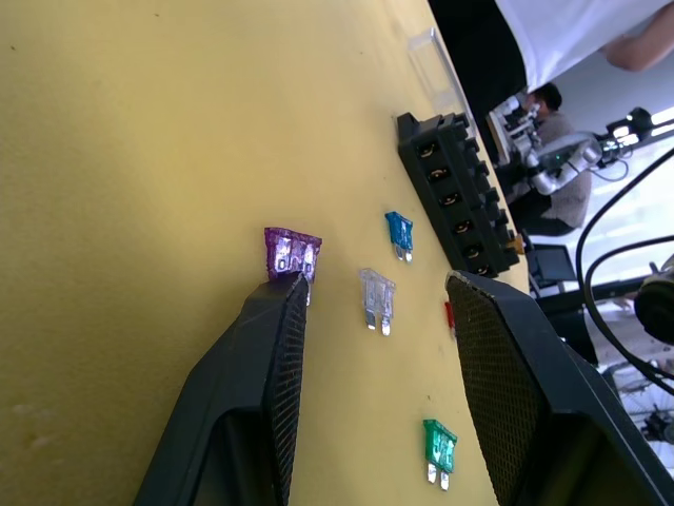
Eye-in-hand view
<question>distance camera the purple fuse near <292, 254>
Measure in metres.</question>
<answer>I'd say 0.108 m.</answer>
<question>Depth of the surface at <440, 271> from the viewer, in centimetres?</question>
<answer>Approximately 21.8 cm.</answer>
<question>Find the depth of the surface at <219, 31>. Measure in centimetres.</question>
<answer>It's 12.1 cm away.</answer>
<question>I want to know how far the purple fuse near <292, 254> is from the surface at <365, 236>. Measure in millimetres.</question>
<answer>Roughly 55 mm in a straight line.</answer>
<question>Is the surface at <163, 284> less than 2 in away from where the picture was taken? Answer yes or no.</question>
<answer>no</answer>
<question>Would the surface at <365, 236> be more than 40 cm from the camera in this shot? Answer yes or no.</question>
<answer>no</answer>
